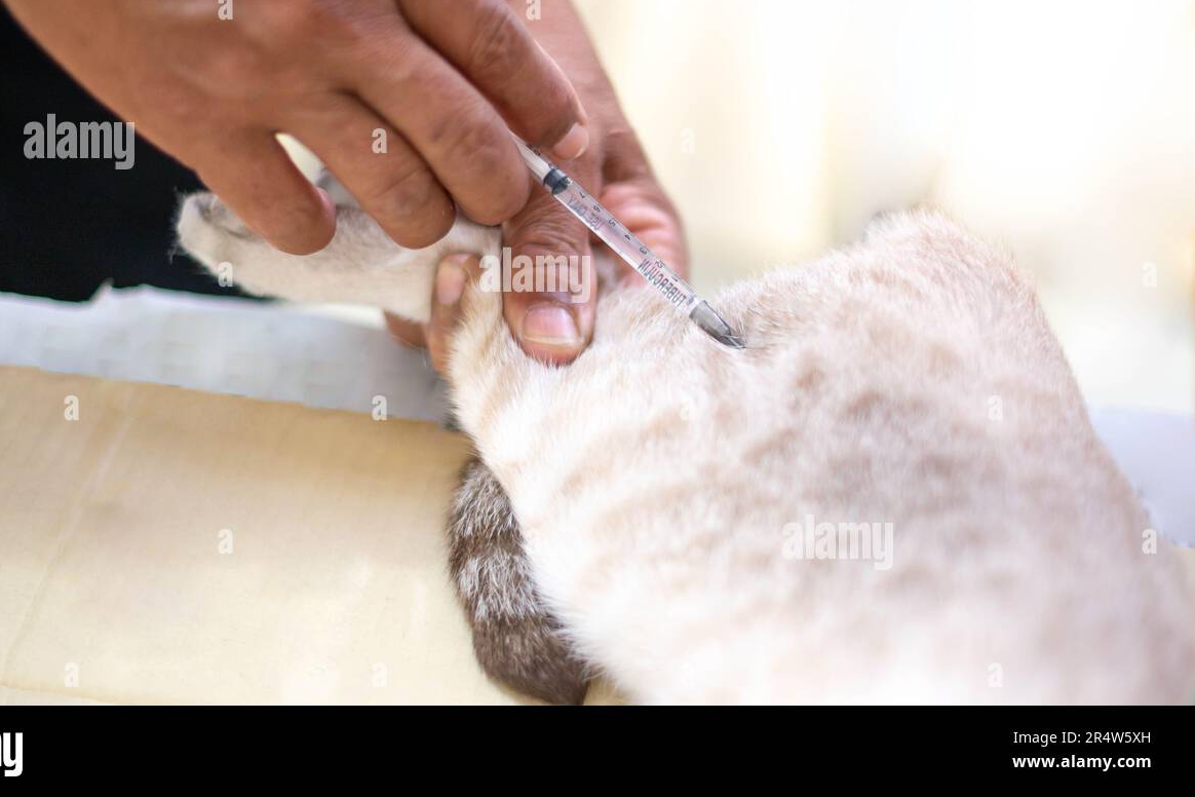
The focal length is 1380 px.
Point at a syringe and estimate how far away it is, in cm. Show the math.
Pixel: (624, 244)
Endpoints: (512, 141), (742, 346)
Apparent size = √((742 - 512)² + (346 - 141)²) = 308 px
Real size ≈ 7.1 cm
Depth = focal length × real size / apparent size = 1380 × 7.1 / 308 = 31.8 cm
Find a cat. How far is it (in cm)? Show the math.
Pixel: (779, 481)
Endpoints: (187, 249), (1188, 584)
Apparent size = √((1188 - 187)² + (584 - 249)²) = 1056 px
Real size ≈ 21.8 cm
Depth = focal length × real size / apparent size = 1380 × 21.8 / 1056 = 28.5 cm
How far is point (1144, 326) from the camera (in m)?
0.467
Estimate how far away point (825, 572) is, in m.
0.262
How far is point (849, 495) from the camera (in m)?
0.272
